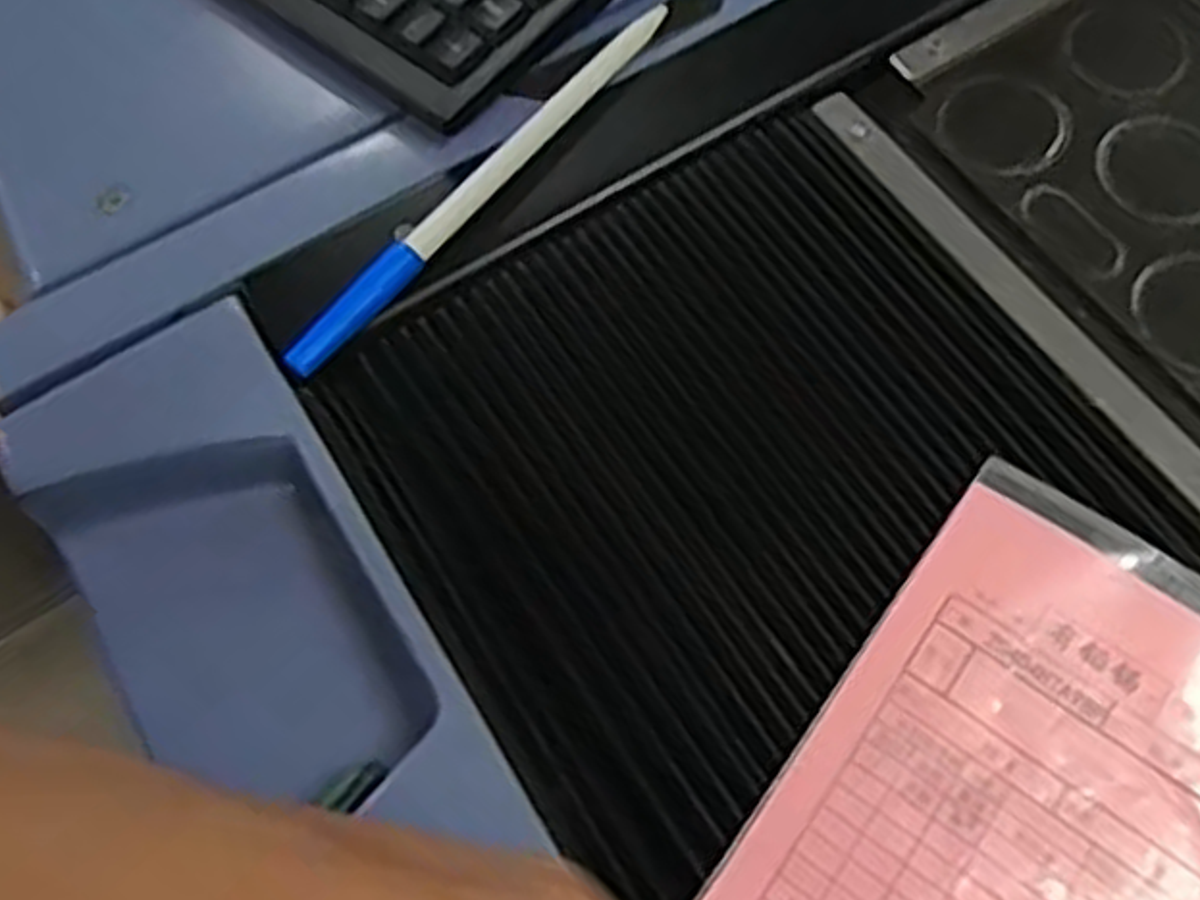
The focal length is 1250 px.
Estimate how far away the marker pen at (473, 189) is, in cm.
38.8
